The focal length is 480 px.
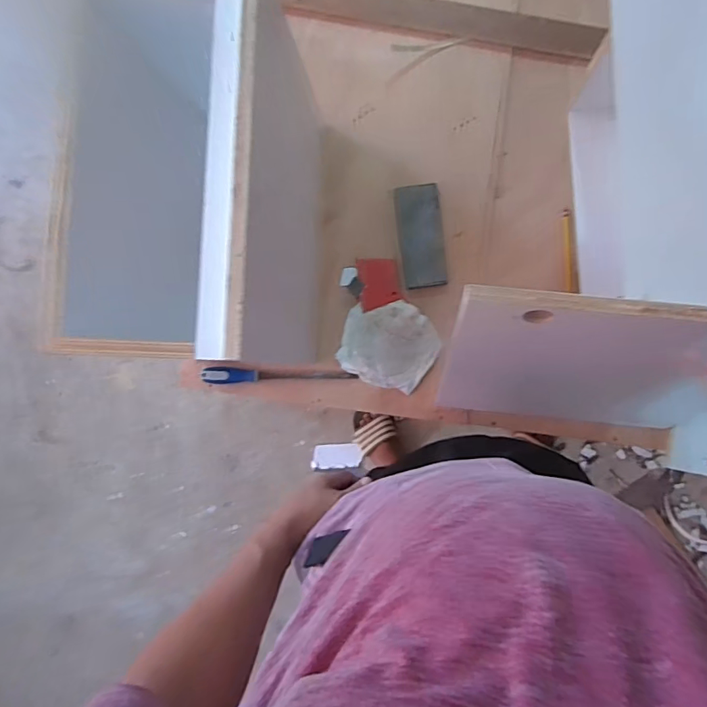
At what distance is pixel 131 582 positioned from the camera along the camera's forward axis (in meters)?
1.36

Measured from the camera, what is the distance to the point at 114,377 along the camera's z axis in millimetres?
1409

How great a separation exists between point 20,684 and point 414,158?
5.362ft

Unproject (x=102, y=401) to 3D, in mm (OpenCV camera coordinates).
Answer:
(-689, 130, 1407)

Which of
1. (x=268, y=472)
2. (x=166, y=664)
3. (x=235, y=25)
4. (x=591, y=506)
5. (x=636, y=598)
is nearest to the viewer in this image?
(x=636, y=598)

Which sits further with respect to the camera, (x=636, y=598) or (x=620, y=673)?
(x=636, y=598)

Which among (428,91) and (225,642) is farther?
(428,91)

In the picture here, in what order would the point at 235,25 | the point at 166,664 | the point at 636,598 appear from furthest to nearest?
the point at 235,25 > the point at 166,664 > the point at 636,598

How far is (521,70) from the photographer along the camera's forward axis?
35.39 inches

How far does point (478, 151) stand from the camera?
92.4 centimetres

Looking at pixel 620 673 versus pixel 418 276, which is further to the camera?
pixel 418 276

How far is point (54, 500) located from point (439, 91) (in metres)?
1.44

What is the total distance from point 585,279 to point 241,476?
3.270 ft

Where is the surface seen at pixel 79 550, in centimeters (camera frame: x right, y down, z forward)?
(-73.9, 53.7, 139.9)

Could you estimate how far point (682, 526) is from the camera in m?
1.18

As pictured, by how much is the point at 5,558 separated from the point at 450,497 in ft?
5.00

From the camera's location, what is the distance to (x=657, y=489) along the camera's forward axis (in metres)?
1.18

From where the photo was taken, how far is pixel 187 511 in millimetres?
1354

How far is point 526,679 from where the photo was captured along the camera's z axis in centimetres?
21.3

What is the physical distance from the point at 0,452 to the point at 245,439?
64.3cm

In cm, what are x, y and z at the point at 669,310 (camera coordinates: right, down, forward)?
(34.1, -4.7, 49.0)

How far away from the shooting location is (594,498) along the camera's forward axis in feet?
1.05

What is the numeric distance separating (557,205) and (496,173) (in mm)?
133
